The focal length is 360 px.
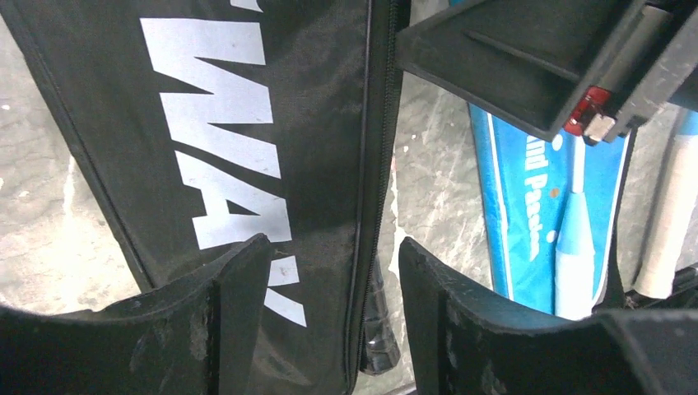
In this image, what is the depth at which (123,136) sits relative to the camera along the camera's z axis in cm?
15.5

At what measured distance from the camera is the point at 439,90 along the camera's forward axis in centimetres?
21.8

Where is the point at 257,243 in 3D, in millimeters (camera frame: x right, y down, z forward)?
(-33, 16, 129)

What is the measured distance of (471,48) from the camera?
0.15 m

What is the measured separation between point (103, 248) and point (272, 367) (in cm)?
11.1

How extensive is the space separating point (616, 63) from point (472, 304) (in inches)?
4.31

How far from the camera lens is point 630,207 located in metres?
0.33

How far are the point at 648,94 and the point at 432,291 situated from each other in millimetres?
102

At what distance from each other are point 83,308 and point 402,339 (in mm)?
206

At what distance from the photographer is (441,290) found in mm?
87

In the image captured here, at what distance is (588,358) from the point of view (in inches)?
1.46

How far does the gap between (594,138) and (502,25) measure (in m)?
0.06

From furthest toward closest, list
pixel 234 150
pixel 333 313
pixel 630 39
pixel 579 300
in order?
pixel 579 300 → pixel 333 313 → pixel 234 150 → pixel 630 39

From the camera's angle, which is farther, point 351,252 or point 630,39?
point 351,252

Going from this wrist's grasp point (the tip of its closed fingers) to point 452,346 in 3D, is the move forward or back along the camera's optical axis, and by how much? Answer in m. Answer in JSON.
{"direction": "back", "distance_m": 0.077}

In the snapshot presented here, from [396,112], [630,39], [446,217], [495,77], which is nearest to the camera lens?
[630,39]

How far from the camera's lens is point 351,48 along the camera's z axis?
0.565 feet

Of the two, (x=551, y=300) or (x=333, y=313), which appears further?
(x=551, y=300)

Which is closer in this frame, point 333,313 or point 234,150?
point 234,150

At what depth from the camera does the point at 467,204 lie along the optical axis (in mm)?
253

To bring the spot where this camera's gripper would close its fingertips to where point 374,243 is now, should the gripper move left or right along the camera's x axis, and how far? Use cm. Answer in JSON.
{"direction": "right", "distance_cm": 2.2}

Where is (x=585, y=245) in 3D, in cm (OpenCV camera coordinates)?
(17.6, 3.4, 26.1)

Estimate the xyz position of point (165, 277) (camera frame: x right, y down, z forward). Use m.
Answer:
(-0.091, 0.039, 0.175)

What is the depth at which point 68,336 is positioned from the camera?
0.04 m

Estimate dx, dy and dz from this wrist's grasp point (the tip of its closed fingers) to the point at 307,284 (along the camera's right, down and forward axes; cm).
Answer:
(-1.8, 3.2, 5.7)

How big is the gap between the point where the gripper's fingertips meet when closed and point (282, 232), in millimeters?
54

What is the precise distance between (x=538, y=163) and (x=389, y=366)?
178 millimetres
